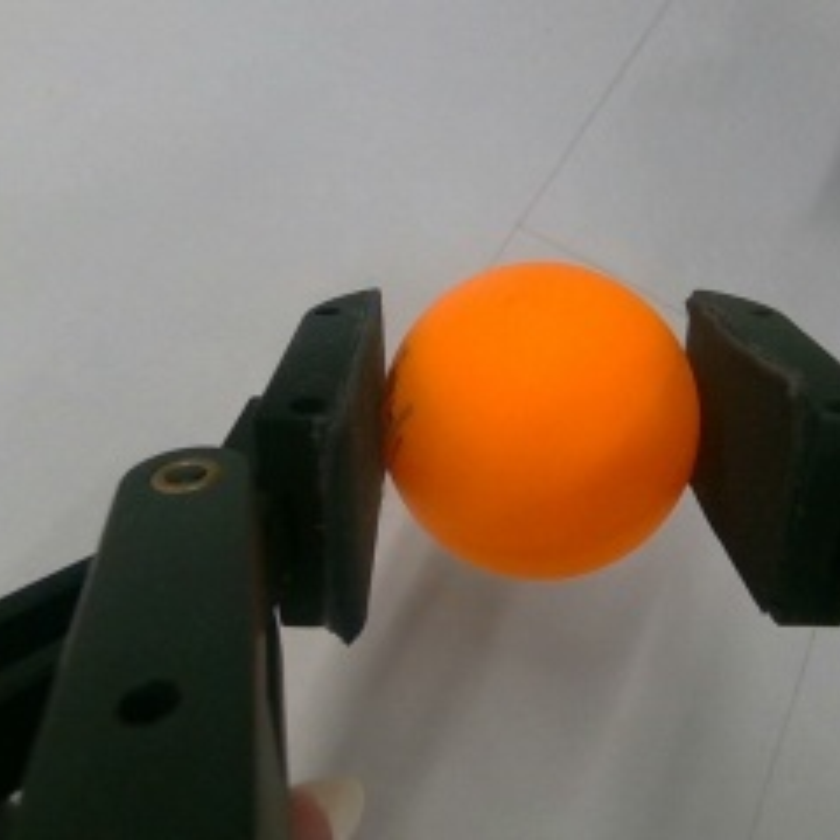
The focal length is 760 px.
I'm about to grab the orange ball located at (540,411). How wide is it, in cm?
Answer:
3 centimeters
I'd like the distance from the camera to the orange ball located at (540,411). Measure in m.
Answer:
0.07 meters
